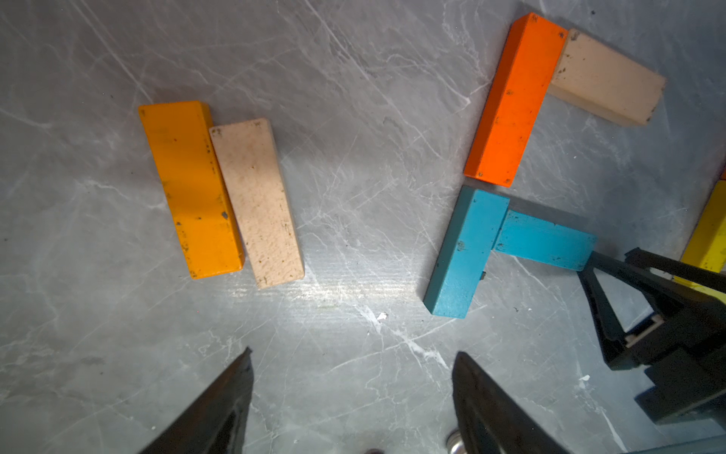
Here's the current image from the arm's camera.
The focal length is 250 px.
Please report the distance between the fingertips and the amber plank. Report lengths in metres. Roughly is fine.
About 0.12m.
